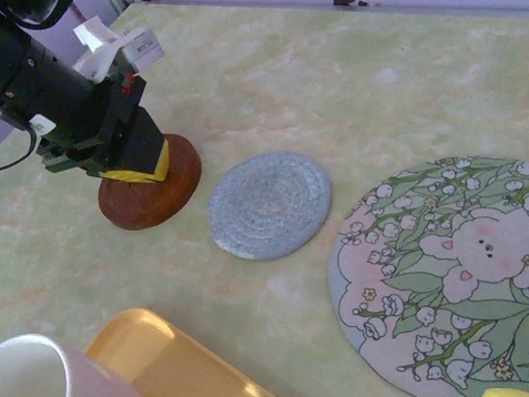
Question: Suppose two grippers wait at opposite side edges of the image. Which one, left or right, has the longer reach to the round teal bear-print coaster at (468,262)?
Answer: left

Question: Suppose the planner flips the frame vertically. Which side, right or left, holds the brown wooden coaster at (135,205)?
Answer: left

